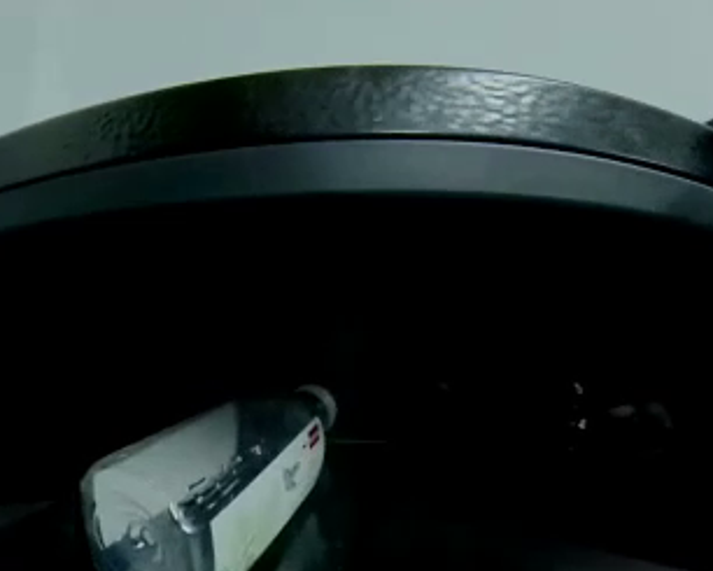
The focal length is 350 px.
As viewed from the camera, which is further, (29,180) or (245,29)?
(245,29)

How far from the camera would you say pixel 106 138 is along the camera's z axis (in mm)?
68

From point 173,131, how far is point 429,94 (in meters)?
0.057

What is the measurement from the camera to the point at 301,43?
1.371 feet

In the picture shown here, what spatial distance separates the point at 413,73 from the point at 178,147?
0.177 ft

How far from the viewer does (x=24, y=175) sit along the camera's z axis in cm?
6.4

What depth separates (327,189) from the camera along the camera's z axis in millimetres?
85

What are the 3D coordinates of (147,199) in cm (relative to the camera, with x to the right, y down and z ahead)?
(-4.7, -2.2, 7.2)

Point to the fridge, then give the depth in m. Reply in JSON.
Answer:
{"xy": [341, 131], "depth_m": 0.075}

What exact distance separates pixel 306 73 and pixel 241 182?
0.094 feet

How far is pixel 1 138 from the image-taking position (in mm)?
62

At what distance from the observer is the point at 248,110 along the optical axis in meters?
0.073

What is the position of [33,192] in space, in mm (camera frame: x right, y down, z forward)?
(-79, -28, 65)

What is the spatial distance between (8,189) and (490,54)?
541mm

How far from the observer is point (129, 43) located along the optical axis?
385 millimetres

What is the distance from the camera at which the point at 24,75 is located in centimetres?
32.1
